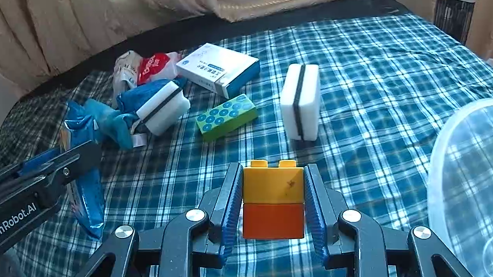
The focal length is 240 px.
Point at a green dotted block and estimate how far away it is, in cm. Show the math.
Pixel: (222, 119)
Opposite edges: (200, 131), (253, 104)
Span in the image = sqrt((253 - 200)^2 + (131 - 104)^2) = 59 px
Real span: about 5.9 cm
Depth = focal length * real span / span in the image = 240 * 5.9 / 59 = 24.0 cm
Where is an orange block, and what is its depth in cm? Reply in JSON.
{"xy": [263, 220], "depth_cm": 11.1}
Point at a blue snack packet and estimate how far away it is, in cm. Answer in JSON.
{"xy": [85, 192], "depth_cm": 11.9}
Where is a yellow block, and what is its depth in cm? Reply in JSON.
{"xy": [265, 184], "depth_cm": 11.4}
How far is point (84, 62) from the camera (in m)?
0.475
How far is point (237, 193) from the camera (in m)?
0.101
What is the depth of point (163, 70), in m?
0.320
